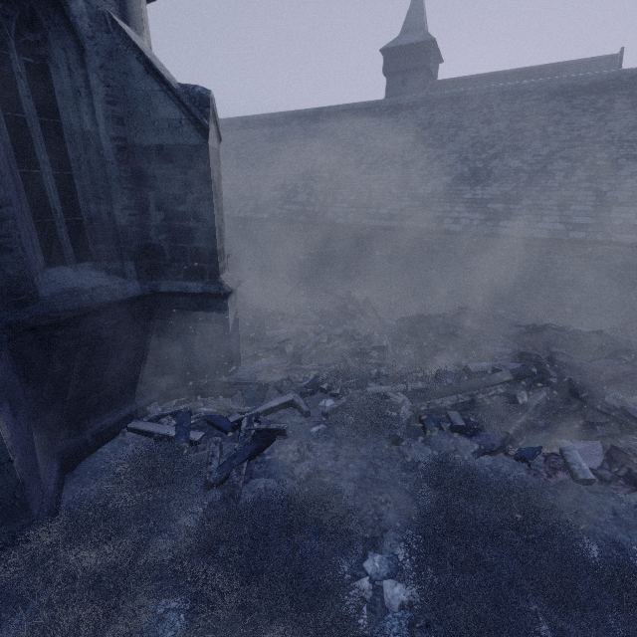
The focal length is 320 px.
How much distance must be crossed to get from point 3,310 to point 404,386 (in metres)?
6.52

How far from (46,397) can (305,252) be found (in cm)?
1242

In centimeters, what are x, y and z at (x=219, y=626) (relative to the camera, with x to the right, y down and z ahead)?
(-86, 268, 277)

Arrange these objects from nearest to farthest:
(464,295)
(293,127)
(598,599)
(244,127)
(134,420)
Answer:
(598,599)
(134,420)
(464,295)
(293,127)
(244,127)

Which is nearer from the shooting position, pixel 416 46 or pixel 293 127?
pixel 293 127

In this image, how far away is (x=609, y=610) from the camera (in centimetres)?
304

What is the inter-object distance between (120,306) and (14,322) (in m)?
1.40

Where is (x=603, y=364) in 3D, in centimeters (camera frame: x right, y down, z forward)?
(664, 108, 741)

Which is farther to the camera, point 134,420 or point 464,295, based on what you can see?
point 464,295

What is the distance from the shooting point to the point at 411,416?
589 centimetres

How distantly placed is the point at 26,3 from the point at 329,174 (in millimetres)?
13272

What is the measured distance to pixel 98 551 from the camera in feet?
11.7

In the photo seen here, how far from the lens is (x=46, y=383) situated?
4.32m

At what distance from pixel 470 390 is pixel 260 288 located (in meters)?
9.12

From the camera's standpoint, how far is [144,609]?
304cm

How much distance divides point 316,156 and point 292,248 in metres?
5.60

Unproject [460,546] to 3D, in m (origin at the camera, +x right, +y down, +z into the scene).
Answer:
(1.60, 2.57, 3.59)

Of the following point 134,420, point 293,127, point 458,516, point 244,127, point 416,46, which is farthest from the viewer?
point 416,46

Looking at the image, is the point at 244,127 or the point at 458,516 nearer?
the point at 458,516

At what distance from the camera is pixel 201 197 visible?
522 centimetres

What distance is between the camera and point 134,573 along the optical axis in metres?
3.31

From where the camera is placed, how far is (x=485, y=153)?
13.3m

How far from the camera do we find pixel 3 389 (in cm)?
340
